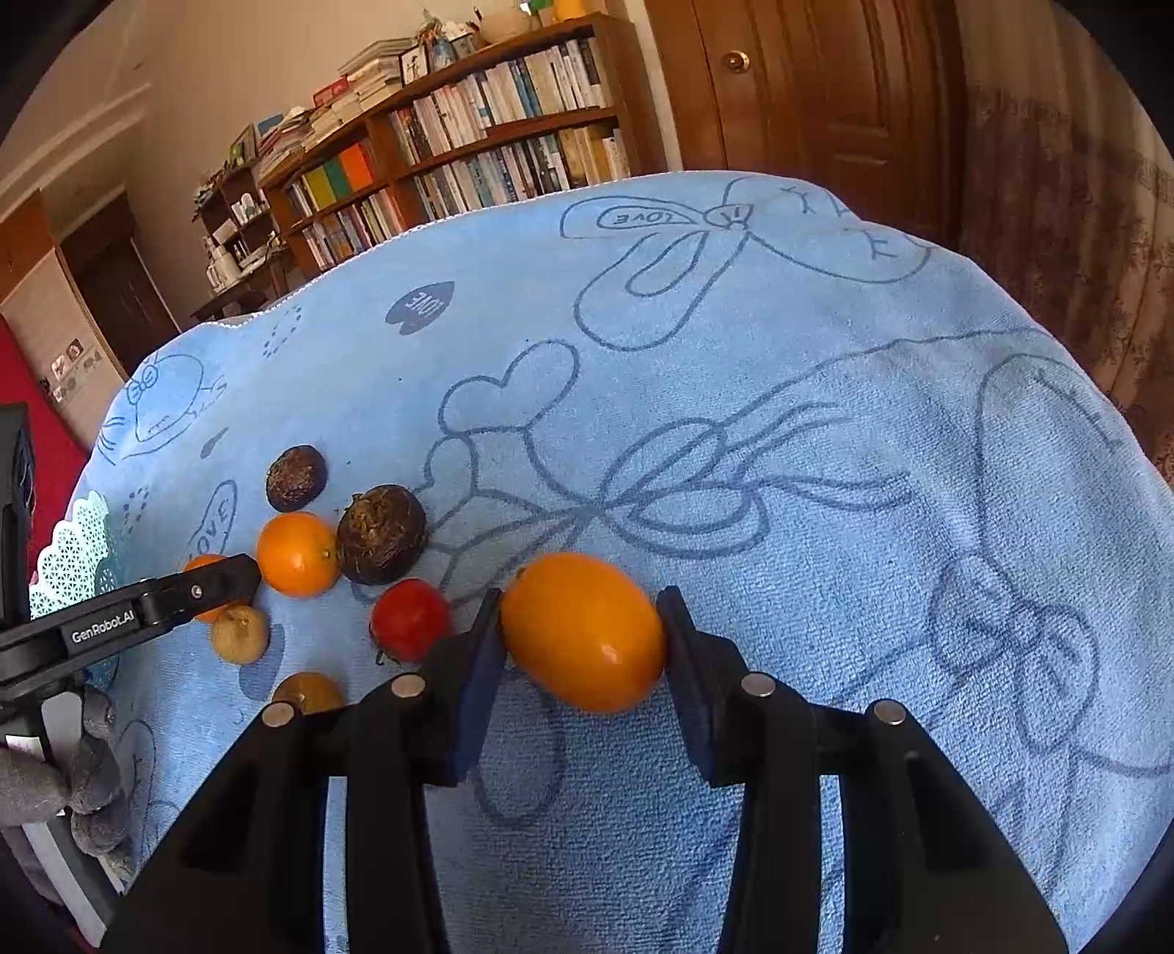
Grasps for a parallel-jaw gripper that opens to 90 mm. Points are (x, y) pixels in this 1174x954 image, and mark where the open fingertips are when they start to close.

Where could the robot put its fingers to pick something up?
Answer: [[333, 622], [334, 503]]

